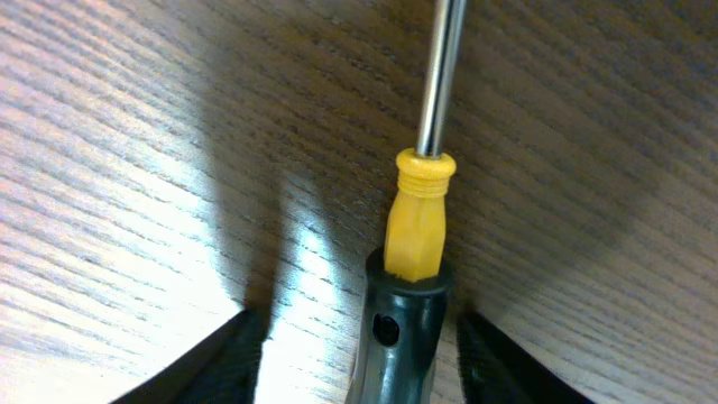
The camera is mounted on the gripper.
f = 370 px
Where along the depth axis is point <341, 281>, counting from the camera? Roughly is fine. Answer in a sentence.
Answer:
The distance from the camera to point <341, 281> is 89 millimetres.
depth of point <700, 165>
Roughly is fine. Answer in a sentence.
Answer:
The distance between the lens and point <700, 165> is 76 millimetres.
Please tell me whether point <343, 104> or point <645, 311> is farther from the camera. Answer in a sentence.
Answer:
Given point <343, 104> and point <645, 311>, the farther one from the lens is point <645, 311>.
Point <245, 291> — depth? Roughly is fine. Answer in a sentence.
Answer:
The camera sees point <245, 291> at a depth of 91 millimetres.
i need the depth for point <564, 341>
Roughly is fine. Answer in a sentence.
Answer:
The camera depth at point <564, 341> is 98 millimetres.
